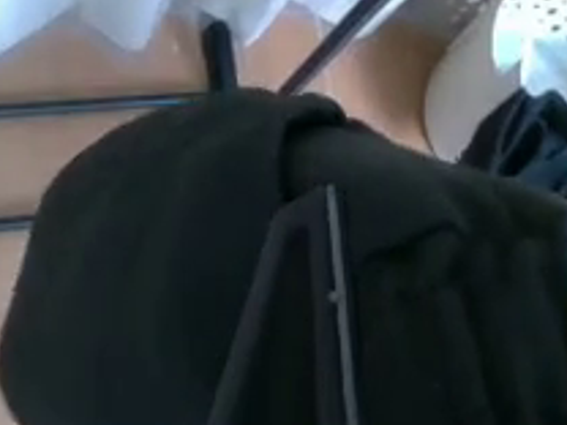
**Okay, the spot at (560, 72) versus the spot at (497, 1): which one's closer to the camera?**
Measured from the camera, the closer of the spot at (560, 72) and the spot at (497, 1) is the spot at (497, 1).

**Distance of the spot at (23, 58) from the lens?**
The depth of the spot at (23, 58) is 1.31 meters.

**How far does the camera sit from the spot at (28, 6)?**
The camera is separated from the spot at (28, 6) by 1.19 meters.

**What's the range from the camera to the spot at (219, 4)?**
The depth of the spot at (219, 4) is 1.34 meters.

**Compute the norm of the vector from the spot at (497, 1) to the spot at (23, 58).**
The direct distance between the spot at (497, 1) and the spot at (23, 58) works out to 0.68 meters.

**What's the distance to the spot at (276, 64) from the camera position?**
The spot at (276, 64) is at a depth of 1.44 meters.

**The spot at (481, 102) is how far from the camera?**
In this image, the depth of the spot at (481, 102) is roughly 1.25 meters.

